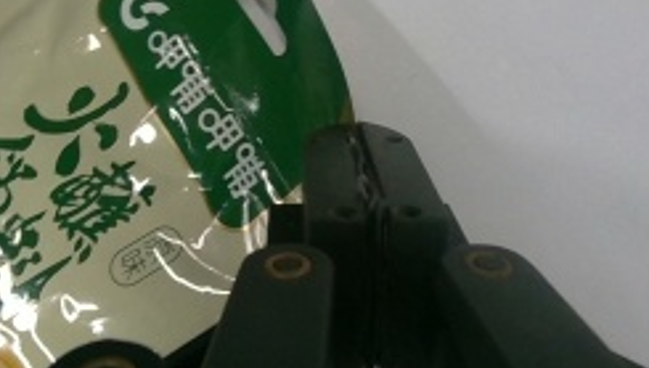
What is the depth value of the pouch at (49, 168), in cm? Around 13.7 centimetres
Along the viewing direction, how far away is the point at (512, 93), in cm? Around 12.0 centimetres
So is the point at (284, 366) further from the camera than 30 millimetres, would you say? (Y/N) Y
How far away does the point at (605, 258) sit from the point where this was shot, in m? Around 0.112 metres
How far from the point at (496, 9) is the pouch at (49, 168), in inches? Around 4.3 inches
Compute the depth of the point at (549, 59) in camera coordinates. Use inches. Around 4.7 inches
